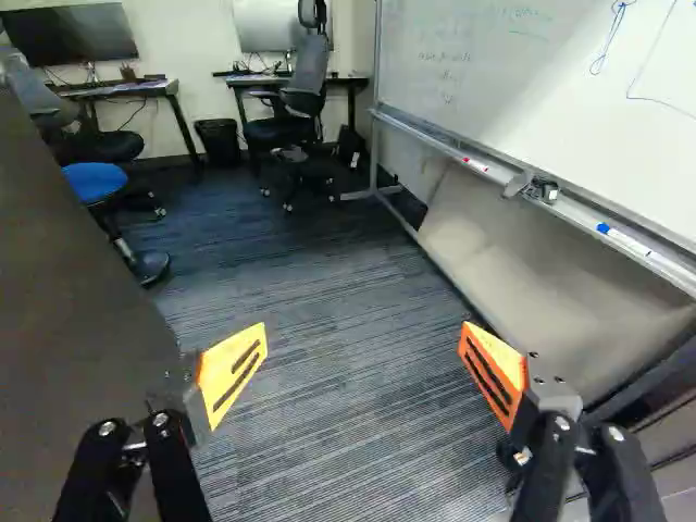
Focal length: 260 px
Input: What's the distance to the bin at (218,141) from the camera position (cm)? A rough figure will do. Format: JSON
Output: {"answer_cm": 248}
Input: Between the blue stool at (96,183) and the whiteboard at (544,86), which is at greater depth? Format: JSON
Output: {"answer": "blue stool"}
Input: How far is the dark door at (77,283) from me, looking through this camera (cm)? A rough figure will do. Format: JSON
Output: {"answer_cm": 59}
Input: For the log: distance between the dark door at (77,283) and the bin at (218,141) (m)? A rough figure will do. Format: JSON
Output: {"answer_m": 2.39}
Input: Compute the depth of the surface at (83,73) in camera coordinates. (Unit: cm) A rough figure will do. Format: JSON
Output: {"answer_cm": 205}
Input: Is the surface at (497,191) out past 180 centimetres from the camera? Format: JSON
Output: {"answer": false}
